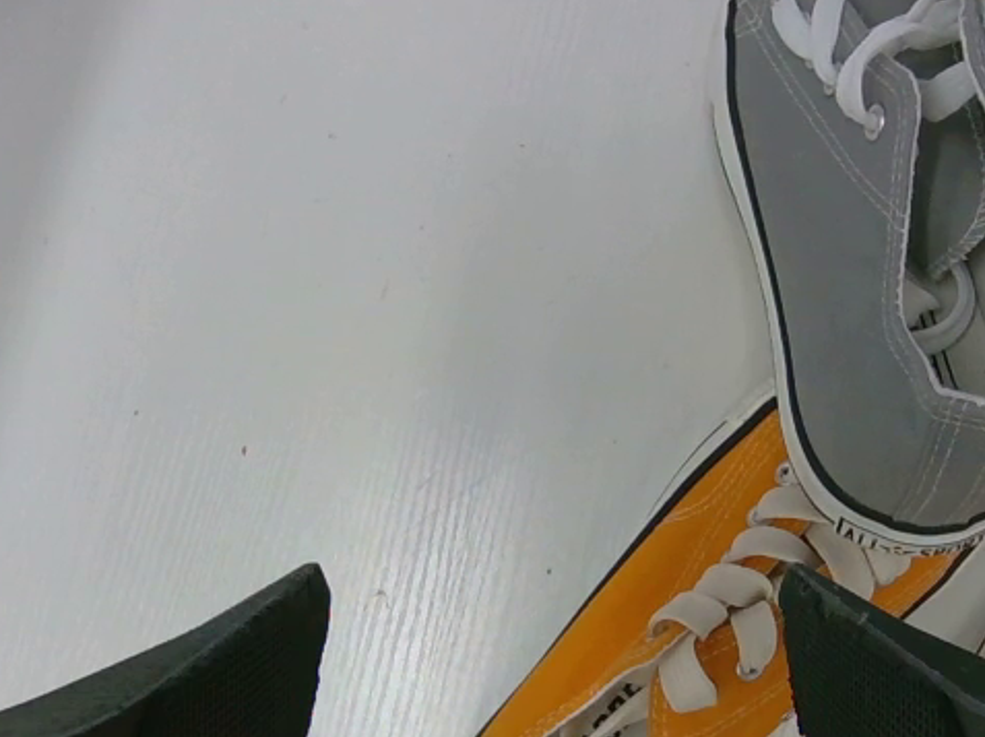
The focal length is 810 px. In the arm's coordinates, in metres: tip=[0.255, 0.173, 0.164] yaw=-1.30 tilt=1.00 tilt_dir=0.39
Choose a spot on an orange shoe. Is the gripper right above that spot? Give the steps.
Orange shoe: at (661, 684)
Spot straight below the gripper: (619, 580)
Error right in the image ≈ 0.015 m
Error up in the image ≈ -0.028 m
Image right, in the arm's axes = (cos(yaw), sin(yaw)) = (cos(-1.30), sin(-1.30)) = (0.267, -0.964)
Image up, in the arm's axes = (-sin(yaw), cos(yaw)) = (0.964, 0.267)
Move = error right * image right + error up * image up = 0.015 * (0.267, -0.964) + (-0.028) * (0.964, 0.267) = (-0.023, -0.022) m
Goal = tip + move = (0.255, 0.173) + (-0.023, -0.022) = (0.232, 0.151) m
Distance to move = sqrt((-0.023)^2 + (-0.022)^2) = 0.032 m
Lined up (within 0.02 m)? 0.032 >= 0.02, so no
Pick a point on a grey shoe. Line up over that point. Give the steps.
Grey shoe: at (878, 174)
Spot straight below the gripper: (619, 580)
Error right in the image ≈ 0.078 m
Error up in the image ≈ 0.108 m
Image right, in the arm's axes = (cos(yaw), sin(yaw)) = (cos(-1.30), sin(-1.30)) = (0.267, -0.964)
Image up, in the arm's axes = (-sin(yaw), cos(yaw)) = (0.964, 0.267)
Move = error right * image right + error up * image up = 0.078 * (0.267, -0.964) + 0.108 * (0.964, 0.267) = (0.125, -0.046) m
Goal = tip + move = (0.255, 0.173) + (0.125, -0.046) = (0.380, 0.127) m
Distance to move = sqrt(0.125^2 + (-0.046)^2) = 0.133 m
Lined up before moving (within 0.02 m)? 0.133 >= 0.02, so no
